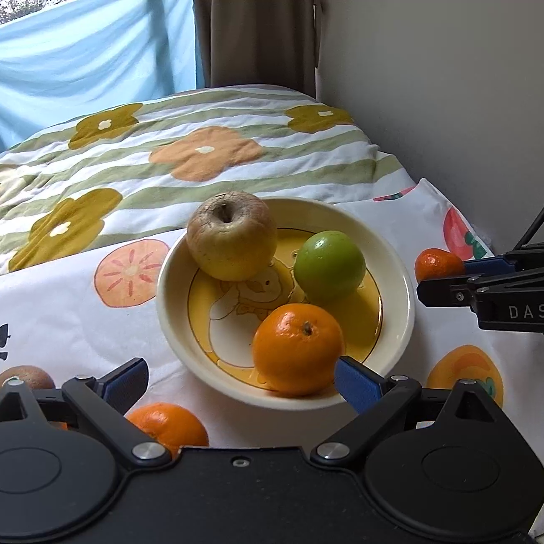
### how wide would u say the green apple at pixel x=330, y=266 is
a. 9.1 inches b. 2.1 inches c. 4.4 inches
b

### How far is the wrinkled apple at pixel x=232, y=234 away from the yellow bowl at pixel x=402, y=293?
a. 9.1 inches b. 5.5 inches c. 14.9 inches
b

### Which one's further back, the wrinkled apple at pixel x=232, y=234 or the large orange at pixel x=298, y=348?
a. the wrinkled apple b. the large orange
a

